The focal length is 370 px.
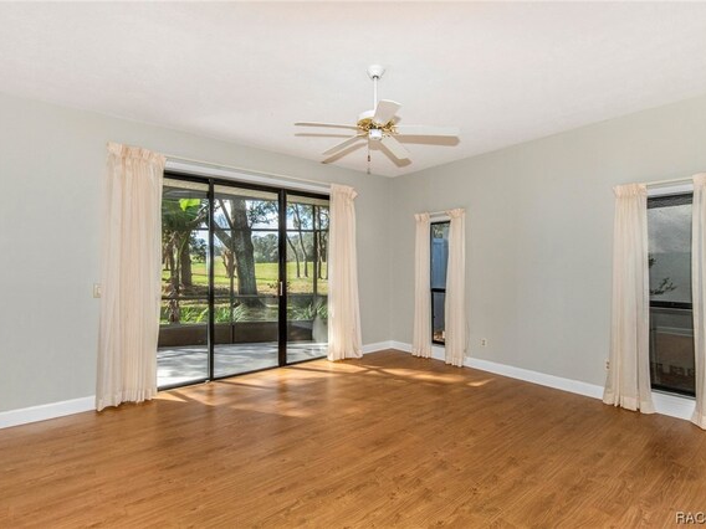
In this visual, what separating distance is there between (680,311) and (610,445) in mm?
1677

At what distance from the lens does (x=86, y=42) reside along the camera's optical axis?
2.62m

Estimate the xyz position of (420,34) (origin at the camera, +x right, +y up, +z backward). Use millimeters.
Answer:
(456, 1545, -2461)

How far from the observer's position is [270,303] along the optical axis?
17.1 feet

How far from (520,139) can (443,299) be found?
255 centimetres

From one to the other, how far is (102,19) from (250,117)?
1618mm

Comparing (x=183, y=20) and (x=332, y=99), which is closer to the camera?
(x=183, y=20)

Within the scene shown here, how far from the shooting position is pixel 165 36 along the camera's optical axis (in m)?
2.54

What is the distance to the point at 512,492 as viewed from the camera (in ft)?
7.58

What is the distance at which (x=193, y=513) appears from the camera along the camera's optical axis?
2.16 metres

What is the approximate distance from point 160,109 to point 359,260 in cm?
343

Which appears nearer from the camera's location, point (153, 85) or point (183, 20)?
point (183, 20)

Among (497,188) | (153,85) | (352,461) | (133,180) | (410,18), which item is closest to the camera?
(410,18)

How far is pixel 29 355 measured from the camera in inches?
137

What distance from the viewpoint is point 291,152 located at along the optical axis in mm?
5056

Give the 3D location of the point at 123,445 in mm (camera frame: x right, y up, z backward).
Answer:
(-1825, -1442, -3006)

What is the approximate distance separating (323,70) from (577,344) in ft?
12.7

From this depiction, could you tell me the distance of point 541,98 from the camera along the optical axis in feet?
11.1

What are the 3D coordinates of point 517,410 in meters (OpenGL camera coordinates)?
(1.64, -1.45, -3.62)

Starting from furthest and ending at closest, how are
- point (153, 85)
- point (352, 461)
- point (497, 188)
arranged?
point (497, 188) > point (153, 85) > point (352, 461)

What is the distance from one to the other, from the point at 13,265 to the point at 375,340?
4.66 m

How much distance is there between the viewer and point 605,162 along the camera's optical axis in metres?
3.90

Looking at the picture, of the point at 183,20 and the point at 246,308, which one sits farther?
the point at 246,308
